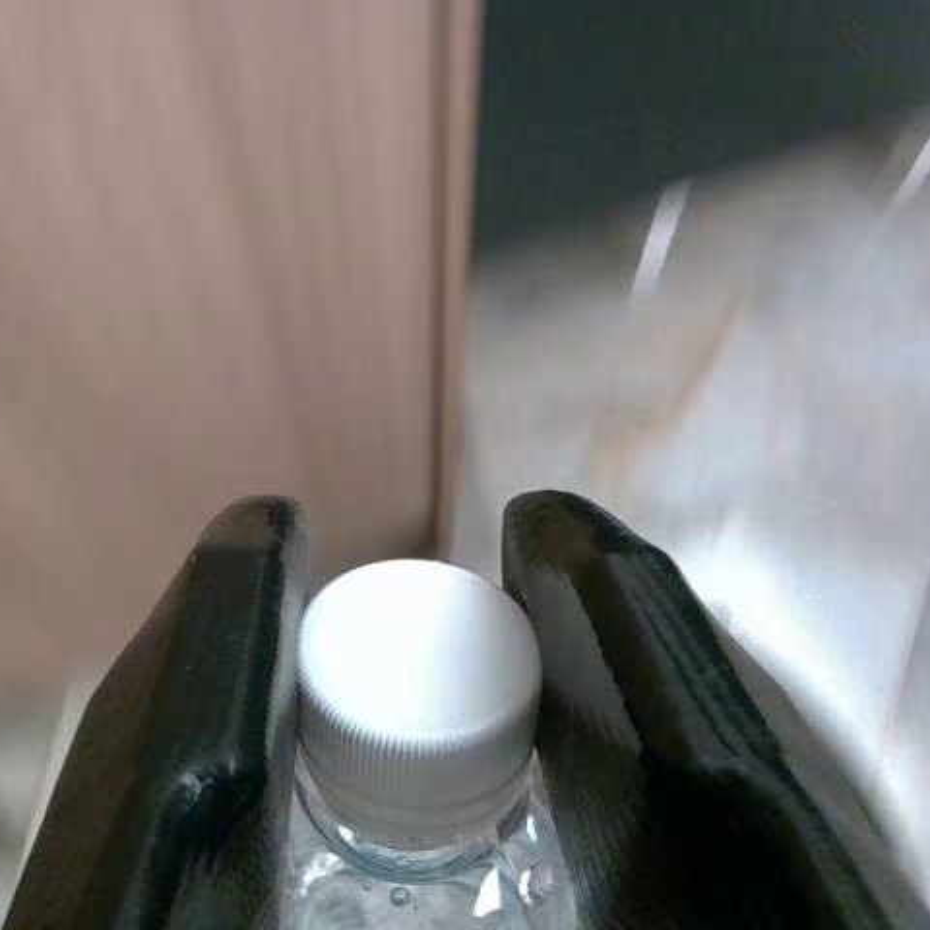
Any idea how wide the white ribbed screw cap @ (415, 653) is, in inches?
0.9 inches
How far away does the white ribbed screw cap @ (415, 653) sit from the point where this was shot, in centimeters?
8.2 centimeters
